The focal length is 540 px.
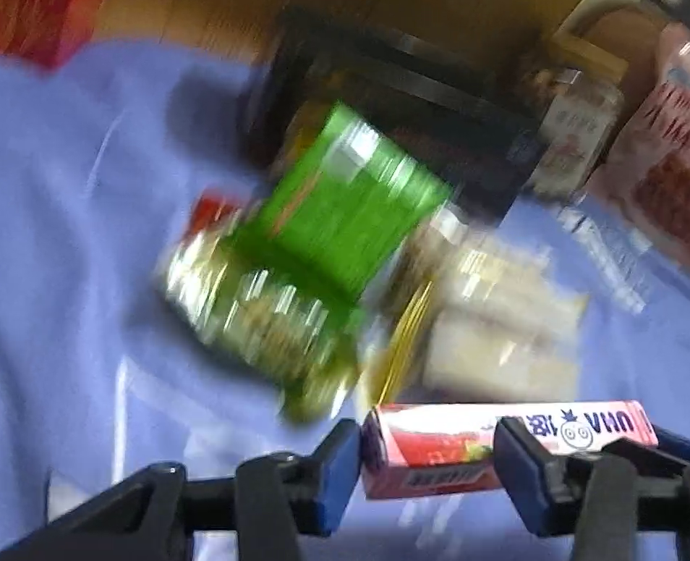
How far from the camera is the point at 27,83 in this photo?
29.6cm

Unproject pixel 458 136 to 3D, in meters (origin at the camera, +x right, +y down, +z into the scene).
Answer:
(0.073, -0.096, 0.344)

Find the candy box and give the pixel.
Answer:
(448, 448)

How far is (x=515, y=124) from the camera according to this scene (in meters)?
0.345

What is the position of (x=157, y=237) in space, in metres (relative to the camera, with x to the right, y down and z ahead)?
(-0.090, -0.021, 0.246)

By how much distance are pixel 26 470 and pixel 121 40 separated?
37.0 cm

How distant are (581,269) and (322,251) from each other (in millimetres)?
250

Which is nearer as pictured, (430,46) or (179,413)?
(179,413)

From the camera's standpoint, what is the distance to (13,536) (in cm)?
12.9

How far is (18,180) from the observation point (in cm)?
23.0

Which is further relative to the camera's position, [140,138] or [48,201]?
[140,138]

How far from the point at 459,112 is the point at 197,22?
269 mm

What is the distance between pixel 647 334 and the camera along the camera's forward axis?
36.5 cm

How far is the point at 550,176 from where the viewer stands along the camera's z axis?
48.0cm

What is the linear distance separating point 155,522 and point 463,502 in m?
0.161

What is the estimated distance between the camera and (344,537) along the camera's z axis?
0.176 m

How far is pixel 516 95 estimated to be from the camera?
0.481m
